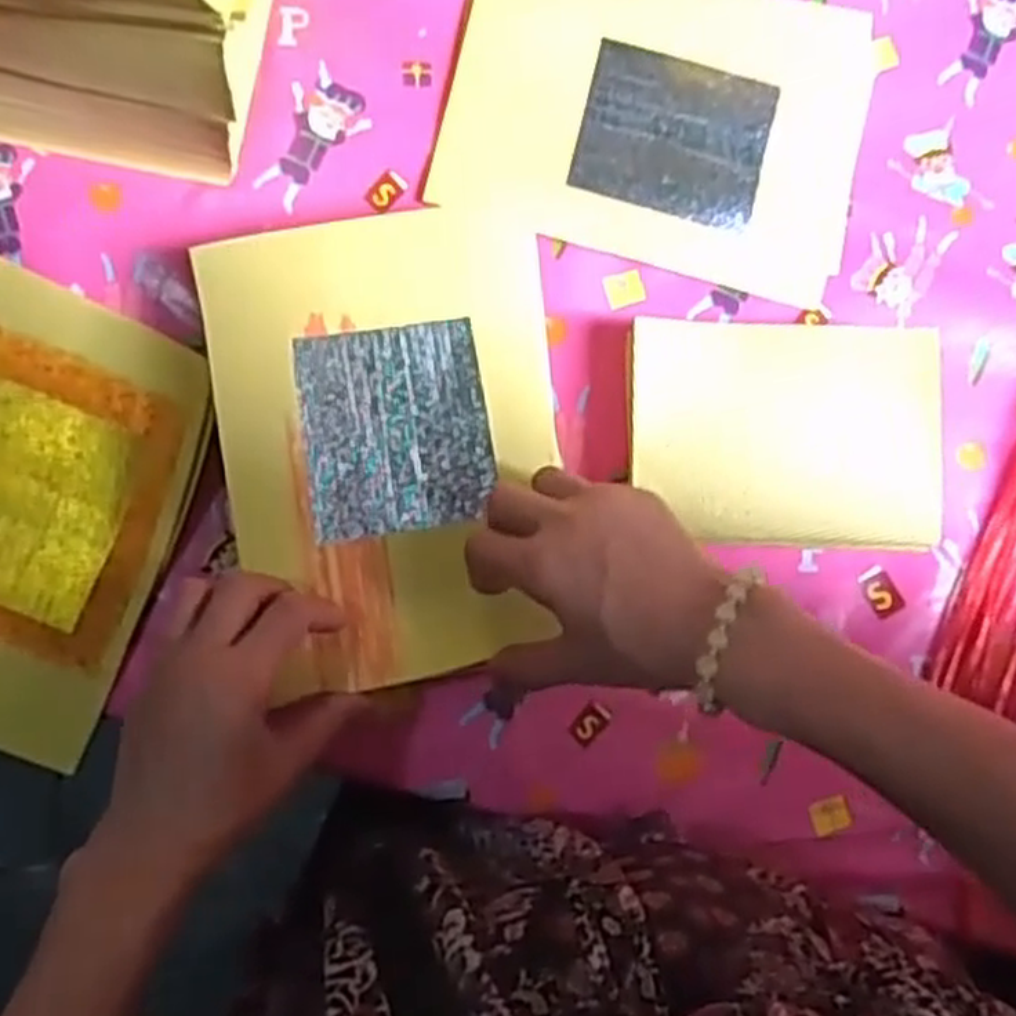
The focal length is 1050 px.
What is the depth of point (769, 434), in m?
0.544
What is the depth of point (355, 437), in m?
0.502
